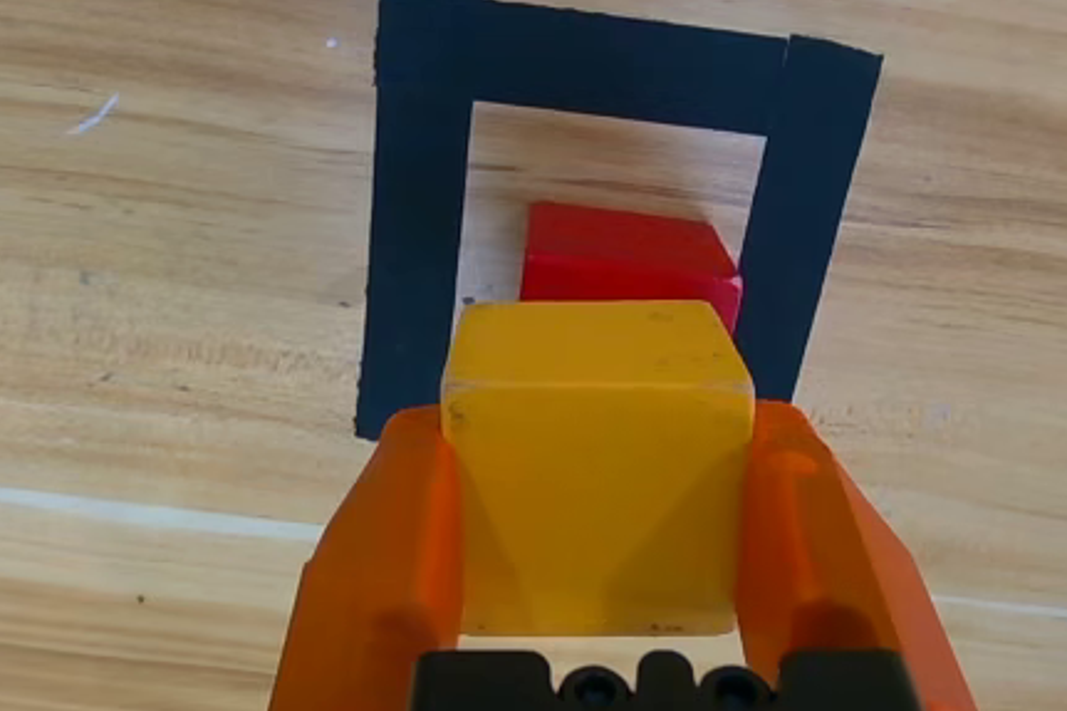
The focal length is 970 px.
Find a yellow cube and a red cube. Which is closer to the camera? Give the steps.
Yellow cube: at (595, 414), depth ~ 12.8 cm
Red cube: at (590, 253), depth ~ 17.8 cm
Depths: 12.8 < 17.8
Closer to the camera: yellow cube
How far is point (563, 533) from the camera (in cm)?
13.5
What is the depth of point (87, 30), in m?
0.196
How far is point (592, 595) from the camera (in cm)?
14.0
